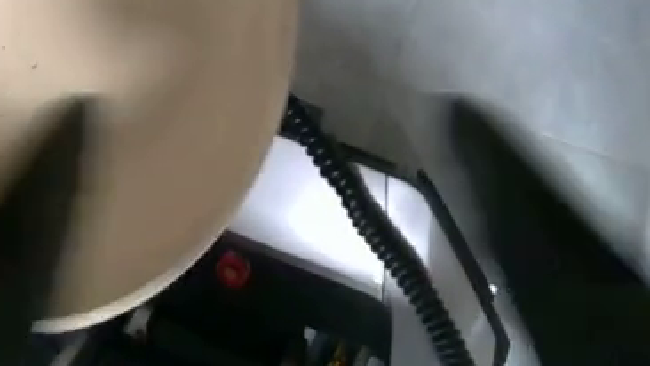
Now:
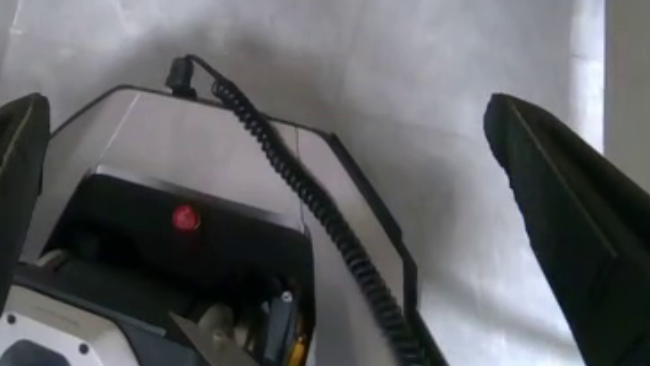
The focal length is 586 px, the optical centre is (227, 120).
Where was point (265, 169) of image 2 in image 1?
[339, 222]
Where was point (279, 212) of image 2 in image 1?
[350, 272]
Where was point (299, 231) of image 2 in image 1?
[376, 298]
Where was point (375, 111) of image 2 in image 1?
[437, 90]
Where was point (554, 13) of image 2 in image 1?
out of view
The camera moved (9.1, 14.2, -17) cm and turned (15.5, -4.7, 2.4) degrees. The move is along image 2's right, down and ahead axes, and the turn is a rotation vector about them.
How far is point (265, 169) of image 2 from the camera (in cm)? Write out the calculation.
Same point in image 1: (339, 222)
Lens distortion: small
With the camera's turn undone = (339, 222) rotated by (-15.5, 4.7, -2.4) degrees = (411, 395)
Disparity in y = 395 - 169 = 226 px
Pixels from centre = 395 - 120 = 275 px
Depth = (focal length * move down - pixels from centre * move ahead) / disparity = (586 * 14.2 - 275 * (-17)) / 226 = (8321.2 - (-4675)) / 226 = 12996.2 / 226 = 57.5 cm
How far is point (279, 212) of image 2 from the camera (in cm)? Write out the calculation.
Same point in image 1: (350, 272)
Lens distortion: small
With the camera's turn undone = (350, 272) rotated by (-15.5, 4.7, -2.4) degrees = (430, 458)
Disparity in y = 458 - 212 = 246 px
Pixels from centre = 458 - 120 = 338 px
Depth = (focal length * move down - pixels from centre * move ahead) / disparity = (586 * 14.2 - 338 * (-17)) / 246 = (8321.2 - (-5746)) / 246 = 14067.2 / 246 = 57.2 cm
